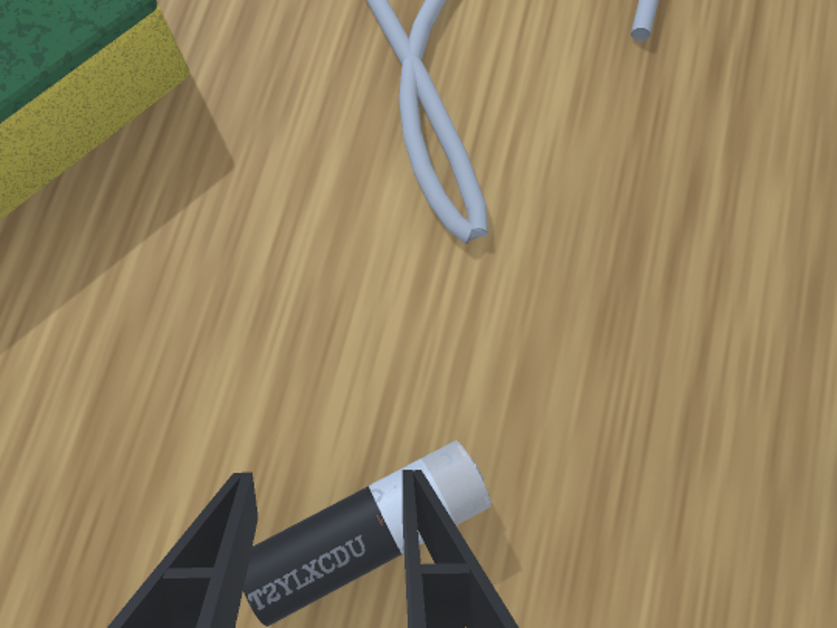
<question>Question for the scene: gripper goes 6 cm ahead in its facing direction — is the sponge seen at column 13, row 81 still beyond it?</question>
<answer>yep</answer>
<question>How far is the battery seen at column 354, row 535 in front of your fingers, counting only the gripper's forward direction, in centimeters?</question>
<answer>about 3.0 cm</answer>
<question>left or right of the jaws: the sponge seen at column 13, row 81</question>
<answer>left</answer>
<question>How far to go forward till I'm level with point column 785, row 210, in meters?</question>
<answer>about 0.111 m</answer>
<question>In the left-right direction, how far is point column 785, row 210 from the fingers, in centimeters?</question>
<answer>right by 14.6 cm</answer>
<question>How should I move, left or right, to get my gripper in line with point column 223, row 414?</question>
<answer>left</answer>
